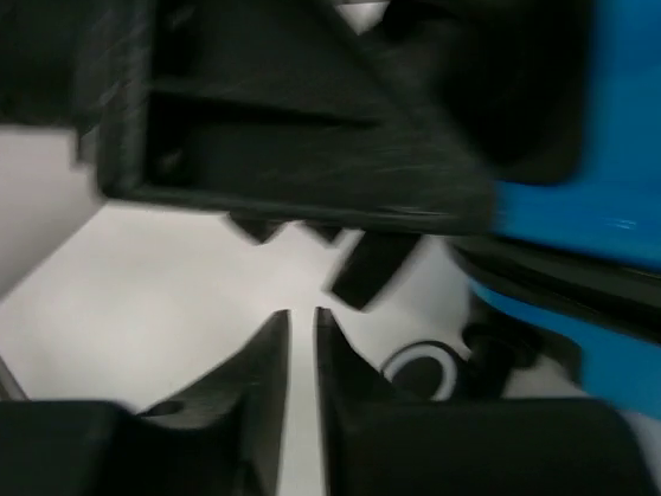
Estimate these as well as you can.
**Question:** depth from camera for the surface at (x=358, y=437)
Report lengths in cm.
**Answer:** Roughly 3.8 cm.

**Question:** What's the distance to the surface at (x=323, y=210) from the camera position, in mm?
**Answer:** Roughly 104 mm.

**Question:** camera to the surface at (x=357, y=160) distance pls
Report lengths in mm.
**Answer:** Roughly 105 mm.

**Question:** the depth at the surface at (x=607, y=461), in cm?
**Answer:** Roughly 3.1 cm.

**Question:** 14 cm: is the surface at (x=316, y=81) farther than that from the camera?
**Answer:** No.

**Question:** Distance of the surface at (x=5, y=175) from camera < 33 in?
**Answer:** Yes.

